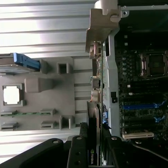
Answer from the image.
[INFO] distance from the spot at pixel (83,67) to the motherboard at (158,87): 22 cm
[INFO] distance from the spot at pixel (119,121) to the spot at pixel (71,50): 25 cm
[INFO] distance from the spot at pixel (140,109) to the spot at pixel (107,40): 24 cm
[INFO] distance from the spot at pixel (149,131) to the spot at pixel (136,18): 30 cm
[INFO] camera range to the motherboard at (158,87): 39 cm
[INFO] lens-to-spot at pixel (136,18) distance: 28 cm
[INFO] distance from camera to the spot at pixel (149,131): 39 cm
